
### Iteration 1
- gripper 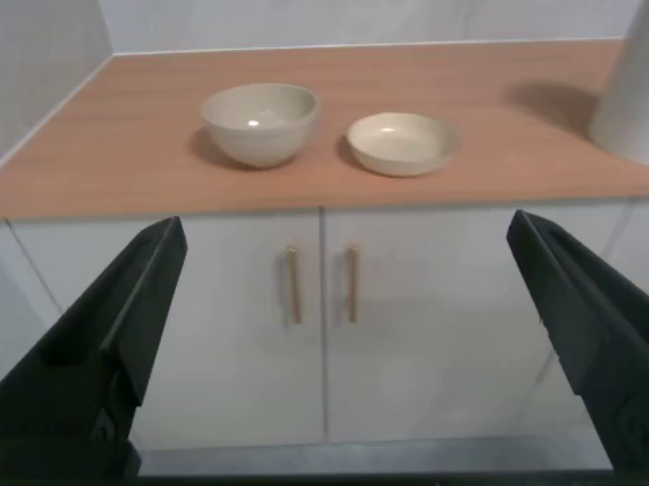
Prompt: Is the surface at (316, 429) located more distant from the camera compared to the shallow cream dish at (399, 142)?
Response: Yes.


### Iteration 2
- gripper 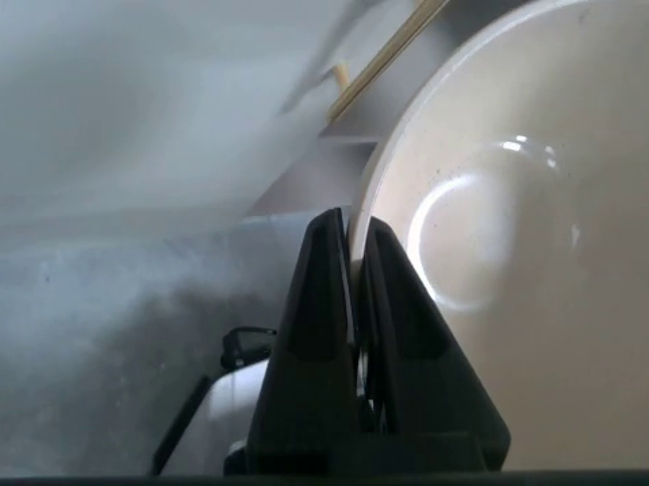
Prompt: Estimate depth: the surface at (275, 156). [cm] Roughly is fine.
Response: ~47 cm.

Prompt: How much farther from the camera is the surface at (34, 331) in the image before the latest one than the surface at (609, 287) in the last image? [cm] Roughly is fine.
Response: 44 cm.

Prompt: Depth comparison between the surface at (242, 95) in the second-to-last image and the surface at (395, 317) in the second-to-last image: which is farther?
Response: The surface at (395, 317) in the second-to-last image.

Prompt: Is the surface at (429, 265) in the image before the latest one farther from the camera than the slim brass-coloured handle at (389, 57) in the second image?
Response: Yes.

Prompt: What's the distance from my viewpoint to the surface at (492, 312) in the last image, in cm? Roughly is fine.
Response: ~17 cm.

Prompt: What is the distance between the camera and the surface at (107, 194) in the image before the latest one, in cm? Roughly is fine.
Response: ~48 cm.

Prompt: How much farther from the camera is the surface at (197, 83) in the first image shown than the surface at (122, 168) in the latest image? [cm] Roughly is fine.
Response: 37 cm.

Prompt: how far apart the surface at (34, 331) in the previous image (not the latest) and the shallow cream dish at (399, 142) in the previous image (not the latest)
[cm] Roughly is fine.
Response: ~57 cm.

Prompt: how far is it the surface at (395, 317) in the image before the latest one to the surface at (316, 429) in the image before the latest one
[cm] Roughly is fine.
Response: ~39 cm.

